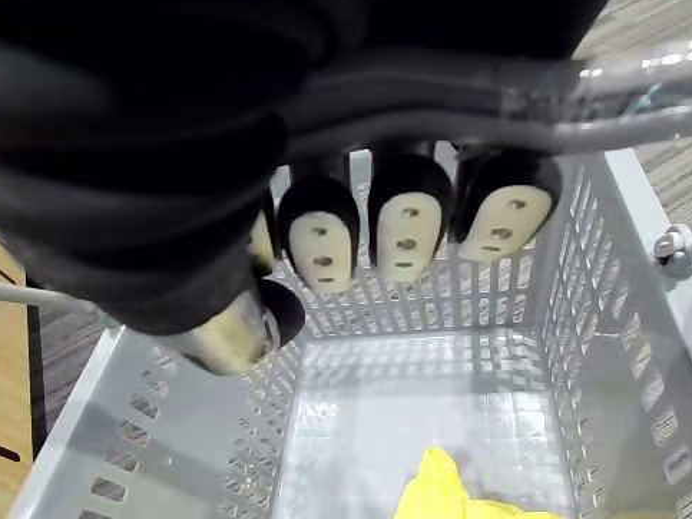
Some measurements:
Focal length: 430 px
The camera's distance to the handle @ (675, 70) comes out to 8 cm.
Seen from the camera, the point at (503, 465) lies at a depth of 32 cm.
The point at (588, 132) sits 8 cm from the camera.
The range from the camera to the point at (626, 111) is 8 cm.
The point at (351, 491) lies at roughly 33 cm from the camera.
In this photo, of the point at (148, 323) and the point at (573, 215), the one closer to the camera is the point at (148, 323).
Along the camera's viewing axis, the point at (452, 323) is 39 cm out.
